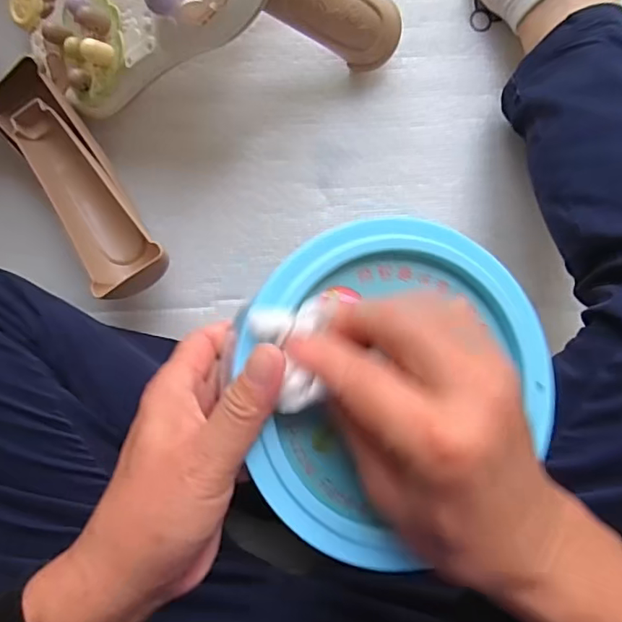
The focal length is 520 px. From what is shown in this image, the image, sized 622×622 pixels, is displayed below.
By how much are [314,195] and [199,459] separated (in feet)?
1.240

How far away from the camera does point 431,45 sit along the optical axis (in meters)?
0.557

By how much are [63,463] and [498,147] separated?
509 mm

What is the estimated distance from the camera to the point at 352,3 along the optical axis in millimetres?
465

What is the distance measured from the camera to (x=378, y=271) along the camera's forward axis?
27.8cm

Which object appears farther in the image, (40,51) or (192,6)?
(40,51)

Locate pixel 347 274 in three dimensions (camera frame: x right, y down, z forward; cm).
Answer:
(1.9, -1.9, 27.2)

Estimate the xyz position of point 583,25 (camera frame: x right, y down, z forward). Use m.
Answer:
(0.239, -0.250, 0.454)

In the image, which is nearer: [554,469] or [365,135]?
[554,469]

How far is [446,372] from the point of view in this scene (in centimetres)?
20.4

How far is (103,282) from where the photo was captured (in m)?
0.466

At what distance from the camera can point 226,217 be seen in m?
0.550

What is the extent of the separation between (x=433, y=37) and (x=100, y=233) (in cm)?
40.5

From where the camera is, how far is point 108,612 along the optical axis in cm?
22.3

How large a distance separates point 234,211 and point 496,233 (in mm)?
280

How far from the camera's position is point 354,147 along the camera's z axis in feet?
1.810

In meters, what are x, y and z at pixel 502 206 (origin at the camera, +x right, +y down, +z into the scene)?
(0.203, -0.111, 0.552)

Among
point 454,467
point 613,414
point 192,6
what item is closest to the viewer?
point 454,467

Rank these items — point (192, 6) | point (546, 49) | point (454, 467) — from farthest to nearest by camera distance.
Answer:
1. point (546, 49)
2. point (192, 6)
3. point (454, 467)

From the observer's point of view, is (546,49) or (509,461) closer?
(509,461)

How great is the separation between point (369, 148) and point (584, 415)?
344 millimetres

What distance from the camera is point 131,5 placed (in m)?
0.430

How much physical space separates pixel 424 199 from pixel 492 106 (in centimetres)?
12.2
